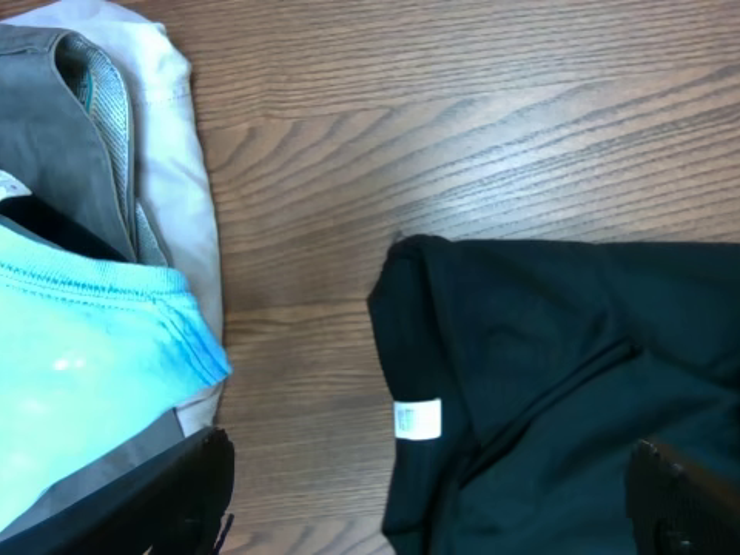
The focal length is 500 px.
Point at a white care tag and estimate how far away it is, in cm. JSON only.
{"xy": [417, 415], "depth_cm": 34.4}
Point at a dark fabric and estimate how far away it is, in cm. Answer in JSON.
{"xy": [734, 349], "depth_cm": 34.6}
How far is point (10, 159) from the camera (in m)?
0.27
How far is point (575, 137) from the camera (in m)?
0.34
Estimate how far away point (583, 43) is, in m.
0.33
